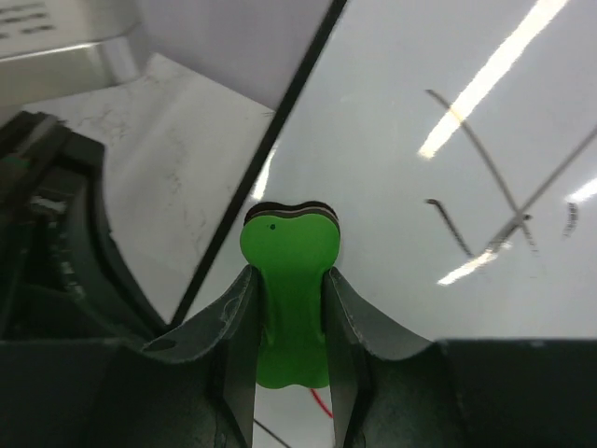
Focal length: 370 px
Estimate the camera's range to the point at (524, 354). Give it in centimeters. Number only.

3

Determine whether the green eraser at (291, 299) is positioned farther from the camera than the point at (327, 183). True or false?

False

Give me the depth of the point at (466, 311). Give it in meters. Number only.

0.17

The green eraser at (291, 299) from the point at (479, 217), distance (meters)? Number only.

0.09

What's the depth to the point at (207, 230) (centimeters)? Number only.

30

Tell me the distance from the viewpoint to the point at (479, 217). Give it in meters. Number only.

0.16

